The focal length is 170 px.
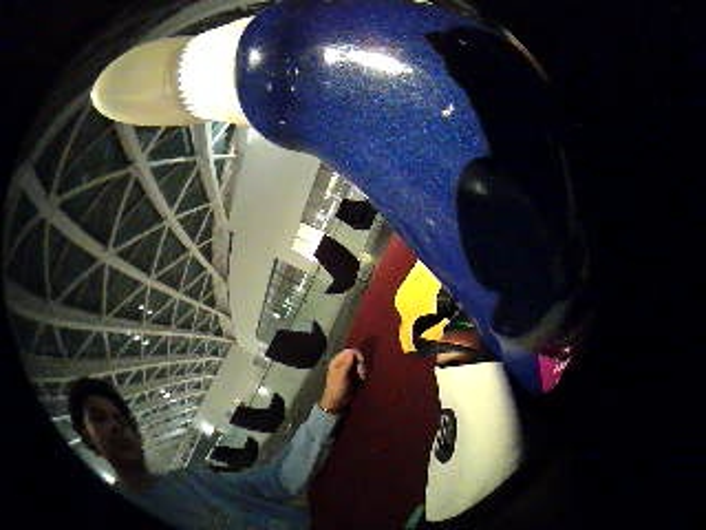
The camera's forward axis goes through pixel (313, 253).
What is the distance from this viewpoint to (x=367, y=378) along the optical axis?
30.7cm

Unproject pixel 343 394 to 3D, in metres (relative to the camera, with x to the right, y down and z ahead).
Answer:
(0.064, 0.302, 0.295)

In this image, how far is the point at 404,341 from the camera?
0.243 meters

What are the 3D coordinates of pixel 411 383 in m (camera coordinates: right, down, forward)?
(0.153, 0.202, 0.200)

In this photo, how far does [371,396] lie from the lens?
262 millimetres

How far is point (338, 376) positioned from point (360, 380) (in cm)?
5.5

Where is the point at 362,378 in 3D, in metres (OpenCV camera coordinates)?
(0.111, 0.280, 0.318)

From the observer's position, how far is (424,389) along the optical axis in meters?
0.169

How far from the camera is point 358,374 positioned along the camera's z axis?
33.0 centimetres

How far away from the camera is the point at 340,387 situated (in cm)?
30.3

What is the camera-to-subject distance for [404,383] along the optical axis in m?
0.212

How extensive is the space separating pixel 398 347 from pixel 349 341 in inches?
9.87

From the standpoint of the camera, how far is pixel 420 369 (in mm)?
199

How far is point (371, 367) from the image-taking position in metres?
0.317
